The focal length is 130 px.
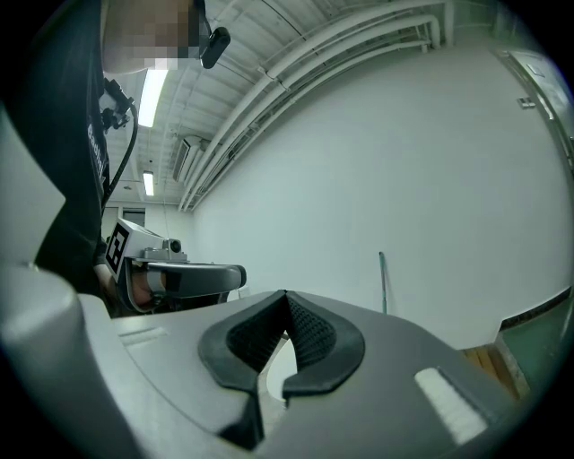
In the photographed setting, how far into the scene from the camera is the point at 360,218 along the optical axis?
2.775ft

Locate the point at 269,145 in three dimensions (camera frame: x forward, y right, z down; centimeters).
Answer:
(145.9, -22.2, -87.8)

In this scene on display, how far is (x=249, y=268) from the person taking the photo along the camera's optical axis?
161.8 centimetres

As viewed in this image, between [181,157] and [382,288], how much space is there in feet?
9.166

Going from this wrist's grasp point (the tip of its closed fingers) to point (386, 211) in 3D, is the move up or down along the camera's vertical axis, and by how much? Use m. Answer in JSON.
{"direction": "up", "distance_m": 0.112}

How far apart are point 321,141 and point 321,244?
2.832 ft

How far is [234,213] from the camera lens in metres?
1.891

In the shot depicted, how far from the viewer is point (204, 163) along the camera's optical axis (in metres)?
1.767

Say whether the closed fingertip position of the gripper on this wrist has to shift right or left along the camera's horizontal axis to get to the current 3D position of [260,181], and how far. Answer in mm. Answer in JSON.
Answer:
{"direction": "left", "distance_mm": 320}

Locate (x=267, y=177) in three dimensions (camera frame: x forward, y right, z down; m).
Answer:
(1.454, -0.231, -0.485)

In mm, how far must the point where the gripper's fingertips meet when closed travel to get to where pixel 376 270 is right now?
913

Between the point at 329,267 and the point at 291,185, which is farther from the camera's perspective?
the point at 291,185

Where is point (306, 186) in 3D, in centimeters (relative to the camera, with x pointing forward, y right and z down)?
(113.3, 15.2, -28.9)

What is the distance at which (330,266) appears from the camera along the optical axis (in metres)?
0.969

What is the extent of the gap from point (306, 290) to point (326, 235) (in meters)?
0.517

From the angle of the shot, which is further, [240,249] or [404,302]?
[240,249]

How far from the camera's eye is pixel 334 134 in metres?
0.963

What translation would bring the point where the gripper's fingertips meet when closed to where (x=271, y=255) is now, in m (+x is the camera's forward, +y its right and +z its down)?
(1.270, -0.172, 0.306)

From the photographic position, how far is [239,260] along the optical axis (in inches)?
69.93

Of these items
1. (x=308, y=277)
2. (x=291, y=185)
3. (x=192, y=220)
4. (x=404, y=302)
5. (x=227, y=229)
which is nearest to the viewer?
(x=404, y=302)

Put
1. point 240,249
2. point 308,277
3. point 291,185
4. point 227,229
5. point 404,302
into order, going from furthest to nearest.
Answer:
point 227,229
point 240,249
point 291,185
point 308,277
point 404,302

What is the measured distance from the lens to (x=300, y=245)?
1.154 m

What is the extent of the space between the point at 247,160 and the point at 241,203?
61.5cm

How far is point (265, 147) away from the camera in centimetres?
151.3

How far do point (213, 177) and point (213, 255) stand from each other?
5.049 feet

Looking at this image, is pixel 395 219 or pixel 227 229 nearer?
pixel 395 219

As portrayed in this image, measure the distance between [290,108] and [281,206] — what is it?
1133 millimetres
